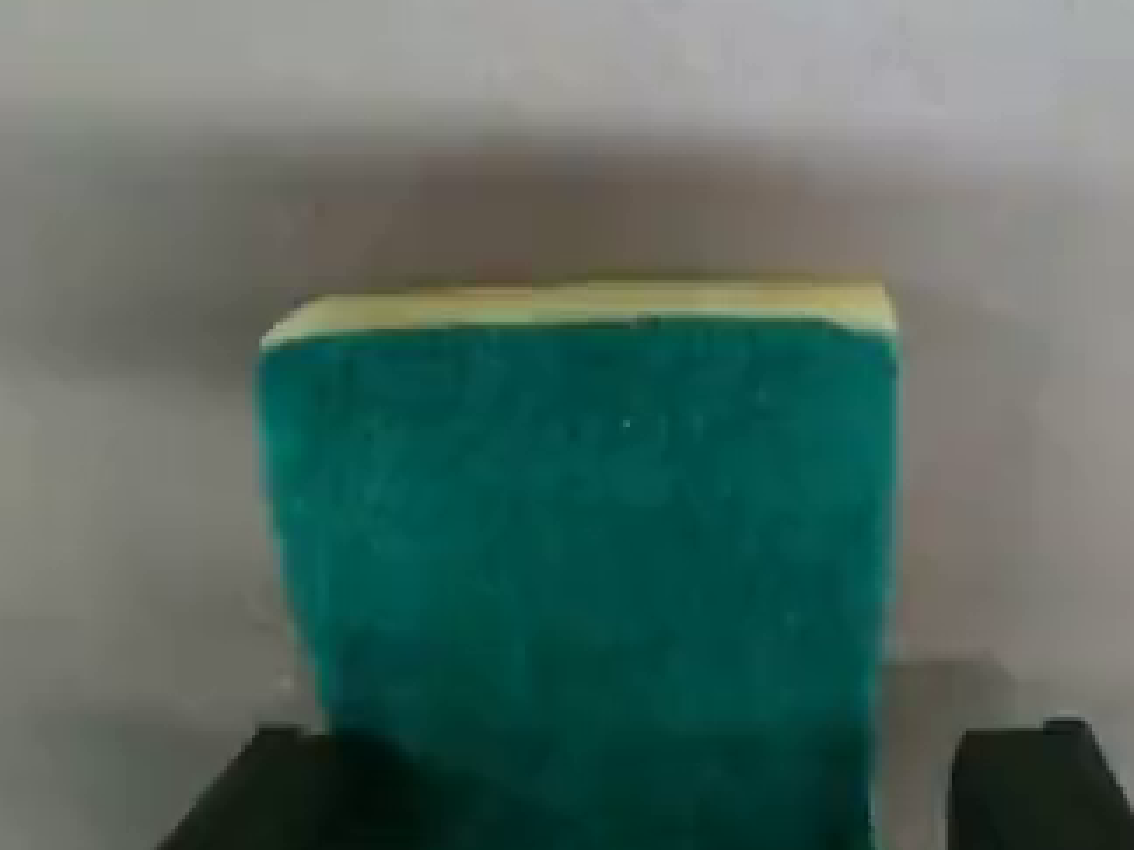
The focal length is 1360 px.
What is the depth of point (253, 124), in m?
0.158
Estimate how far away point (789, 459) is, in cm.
13.8
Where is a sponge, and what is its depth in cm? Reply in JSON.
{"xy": [582, 515], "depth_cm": 13.8}
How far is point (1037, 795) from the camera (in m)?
0.125
